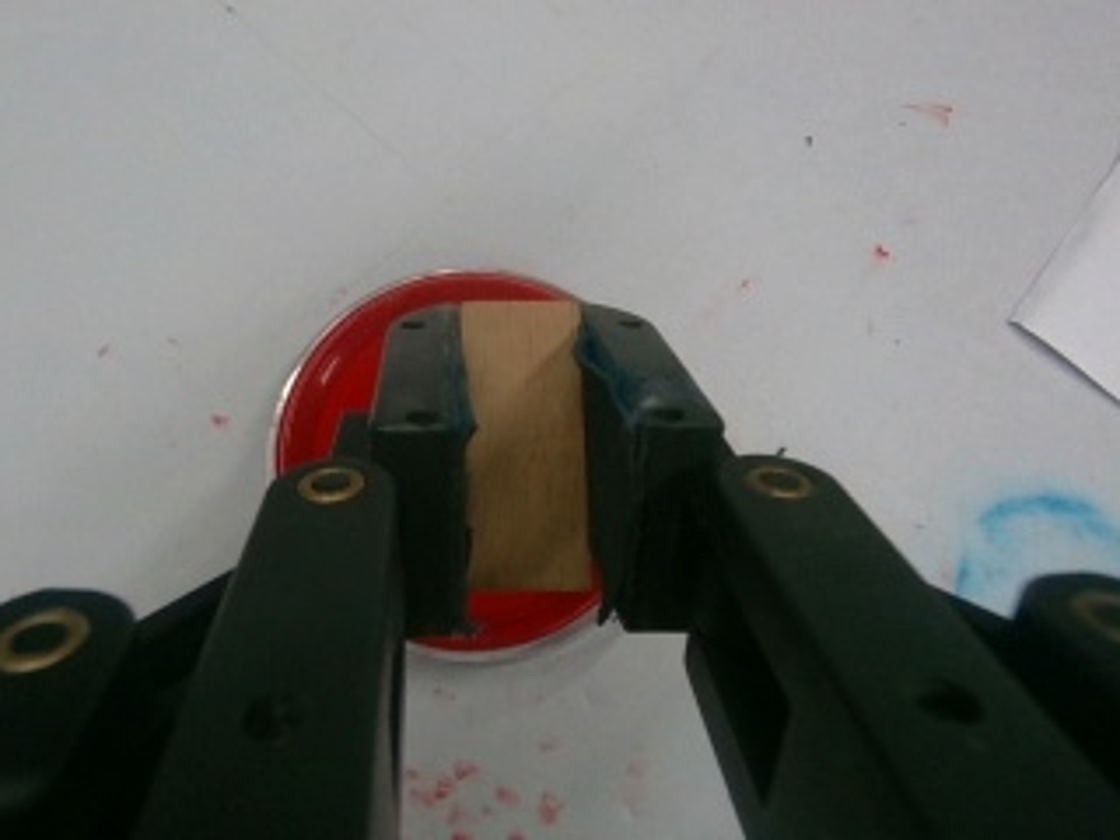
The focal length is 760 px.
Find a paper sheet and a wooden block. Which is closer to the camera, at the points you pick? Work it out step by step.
Paper sheet: at (1118, 306), depth ~ 17.2 cm
Wooden block: at (523, 453), depth ~ 10.0 cm
Depths: 10.0 < 17.2
Closer to the camera: wooden block
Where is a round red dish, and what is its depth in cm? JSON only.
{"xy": [334, 379], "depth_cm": 15.3}
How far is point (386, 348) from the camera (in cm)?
10.0
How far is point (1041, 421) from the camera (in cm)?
16.5
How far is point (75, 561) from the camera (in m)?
0.157
